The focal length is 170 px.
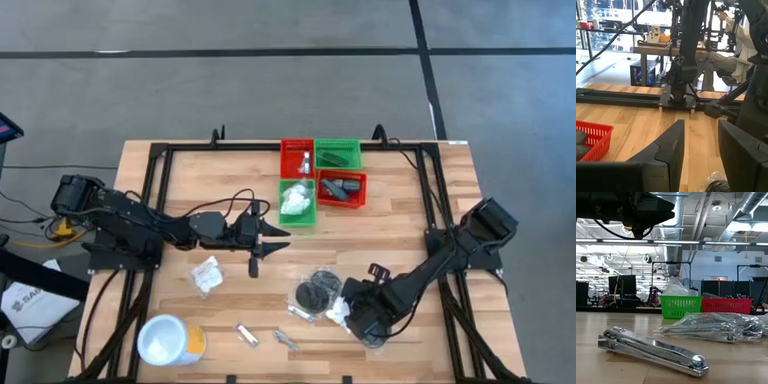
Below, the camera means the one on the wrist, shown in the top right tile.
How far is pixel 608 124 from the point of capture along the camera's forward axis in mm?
505

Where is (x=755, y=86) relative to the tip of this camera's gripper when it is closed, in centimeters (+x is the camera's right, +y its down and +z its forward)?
(12.5, -3.7, 18.2)

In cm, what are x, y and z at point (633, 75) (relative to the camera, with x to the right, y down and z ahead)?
(-52.2, -28.4, 245.7)

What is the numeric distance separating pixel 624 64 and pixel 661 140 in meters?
4.370

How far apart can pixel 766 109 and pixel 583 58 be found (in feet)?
15.428

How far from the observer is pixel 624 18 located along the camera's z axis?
3.942 meters

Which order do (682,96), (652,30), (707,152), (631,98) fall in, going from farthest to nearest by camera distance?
(652,30)
(631,98)
(682,96)
(707,152)

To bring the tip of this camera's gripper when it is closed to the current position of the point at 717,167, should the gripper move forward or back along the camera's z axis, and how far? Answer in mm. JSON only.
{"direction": "forward", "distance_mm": 252}

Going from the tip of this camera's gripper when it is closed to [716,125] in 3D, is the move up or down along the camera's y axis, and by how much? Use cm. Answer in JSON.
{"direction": "down", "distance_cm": 6.8}

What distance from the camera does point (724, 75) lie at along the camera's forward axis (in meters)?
2.131

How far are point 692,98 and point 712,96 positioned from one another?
4.46 inches

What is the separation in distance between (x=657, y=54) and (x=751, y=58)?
4.989 ft

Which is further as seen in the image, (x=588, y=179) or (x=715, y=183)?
(x=715, y=183)

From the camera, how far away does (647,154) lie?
6.3 centimetres

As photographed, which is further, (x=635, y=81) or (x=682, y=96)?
(x=635, y=81)

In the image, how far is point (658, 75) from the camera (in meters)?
2.853

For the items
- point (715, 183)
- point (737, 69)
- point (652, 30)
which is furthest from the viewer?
point (652, 30)

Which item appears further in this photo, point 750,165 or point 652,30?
point 652,30

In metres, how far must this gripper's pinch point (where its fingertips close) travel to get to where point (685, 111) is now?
0.478

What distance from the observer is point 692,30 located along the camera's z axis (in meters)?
0.468

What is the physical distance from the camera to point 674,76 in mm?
543

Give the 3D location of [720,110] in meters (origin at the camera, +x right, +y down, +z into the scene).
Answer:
(0.098, 0.030, 0.342)

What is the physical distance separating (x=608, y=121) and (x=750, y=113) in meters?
0.400

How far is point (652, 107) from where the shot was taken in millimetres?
601

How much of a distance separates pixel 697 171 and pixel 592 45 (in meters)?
4.760

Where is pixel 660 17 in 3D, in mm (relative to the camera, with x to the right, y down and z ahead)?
(-235, -1664, 3690)

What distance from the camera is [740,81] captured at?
2007mm
